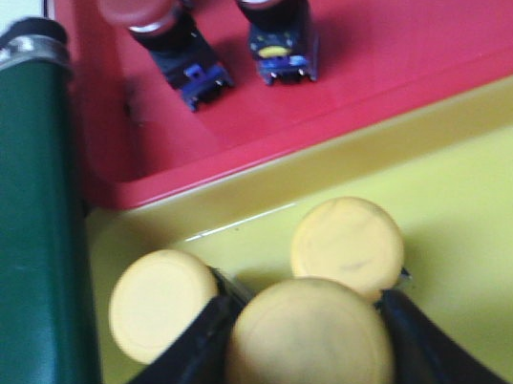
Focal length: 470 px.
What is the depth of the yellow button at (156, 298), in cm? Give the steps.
Actual size: about 3.8 cm
Endpoints: (116, 339), (197, 258)
Size in the image = sqrt((197 - 116)^2 + (339 - 258)^2) = 115 px
Distance from the camera = focal length * actual size / size in the image = 470 * 3.8 / 115 = 15.5 cm
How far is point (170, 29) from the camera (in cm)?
22.0
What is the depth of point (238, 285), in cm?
22.6
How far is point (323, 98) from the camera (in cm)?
26.3
